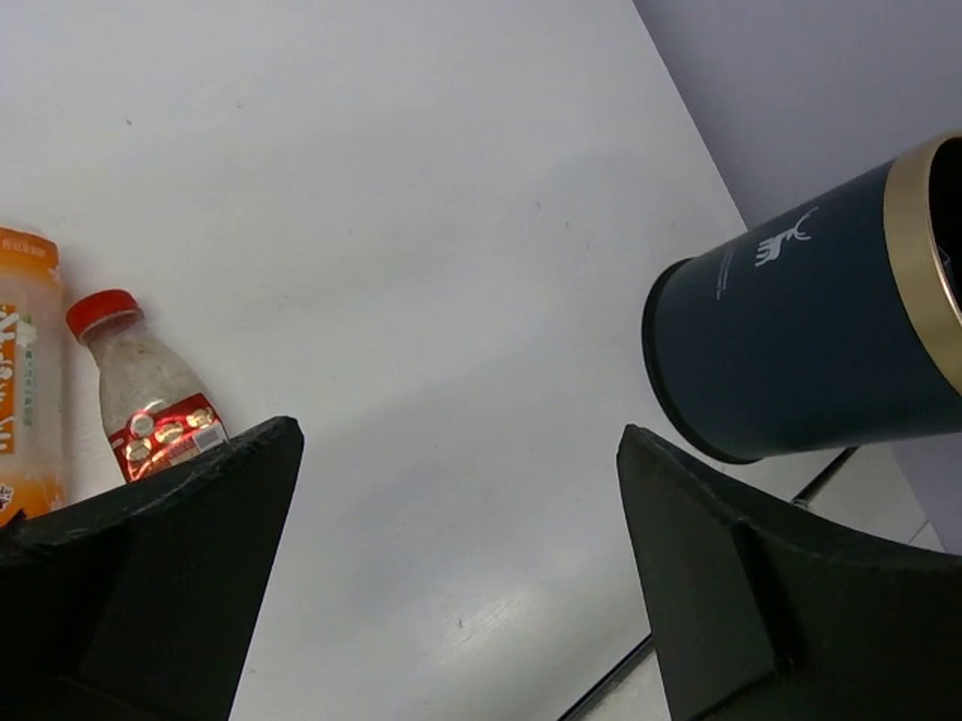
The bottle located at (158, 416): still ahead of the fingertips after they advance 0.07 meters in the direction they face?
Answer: yes
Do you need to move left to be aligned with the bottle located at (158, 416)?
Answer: yes
